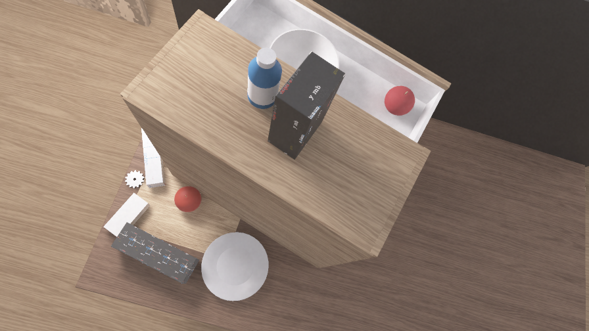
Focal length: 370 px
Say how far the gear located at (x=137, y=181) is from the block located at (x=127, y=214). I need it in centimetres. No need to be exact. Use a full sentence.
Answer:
The distance of the gear located at (x=137, y=181) from the block located at (x=127, y=214) is about 10 centimeters.
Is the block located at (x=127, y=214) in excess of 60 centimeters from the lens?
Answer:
yes
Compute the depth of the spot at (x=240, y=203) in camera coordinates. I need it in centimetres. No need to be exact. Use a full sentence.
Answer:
The spot at (x=240, y=203) appears at a camera distance of 88 centimeters.
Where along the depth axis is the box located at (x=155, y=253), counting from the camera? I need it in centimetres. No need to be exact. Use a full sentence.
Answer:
The camera's distance to the box located at (x=155, y=253) comes out to 98 centimeters.
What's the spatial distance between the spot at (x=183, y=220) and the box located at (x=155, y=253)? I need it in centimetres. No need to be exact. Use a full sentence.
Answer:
The 3D distance between the spot at (x=183, y=220) and the box located at (x=155, y=253) comes to 13 centimeters.
